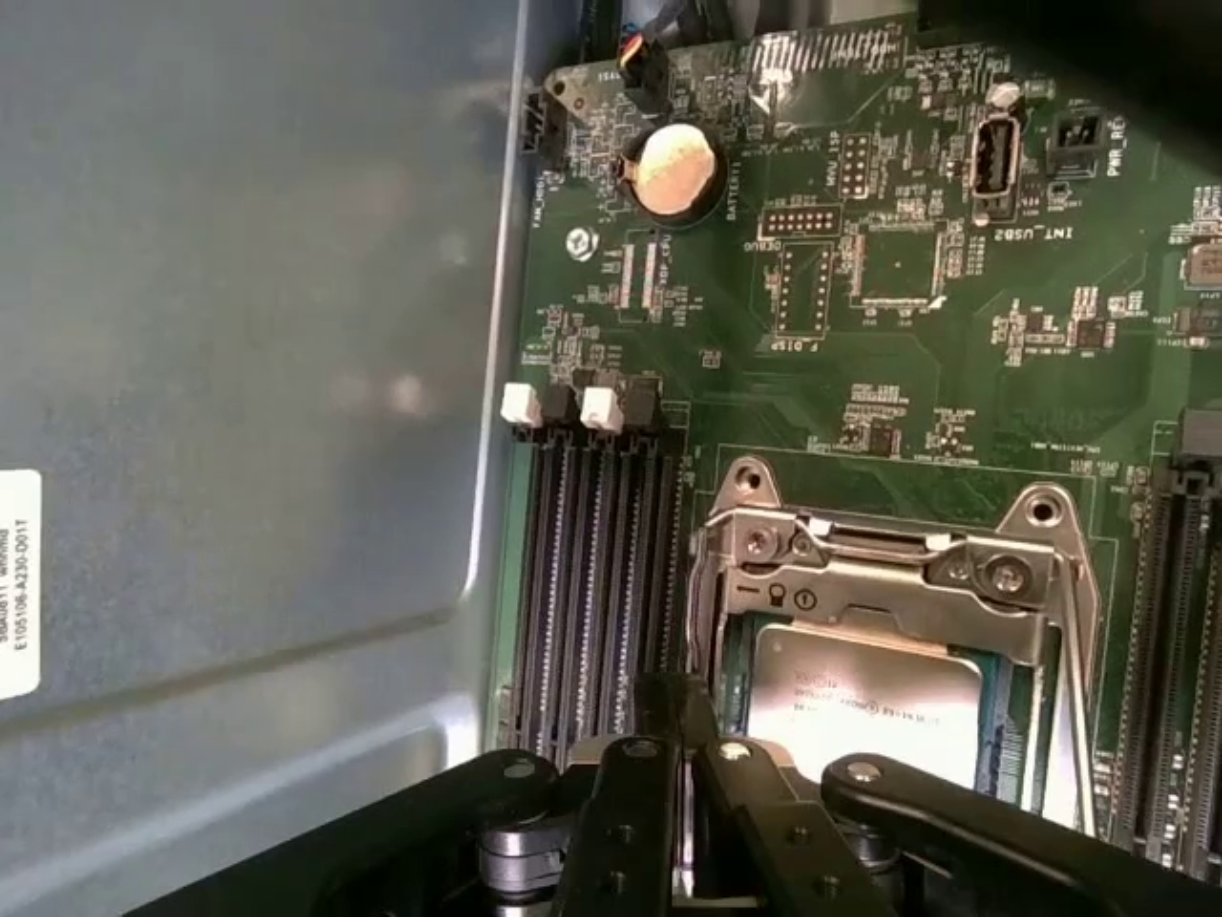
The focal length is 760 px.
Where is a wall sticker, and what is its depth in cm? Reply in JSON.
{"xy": [16, 583], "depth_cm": 9.7}
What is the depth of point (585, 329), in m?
0.178
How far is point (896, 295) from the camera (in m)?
0.148
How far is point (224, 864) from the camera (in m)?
0.135
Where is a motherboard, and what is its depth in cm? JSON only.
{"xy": [898, 383], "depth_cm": 14.8}
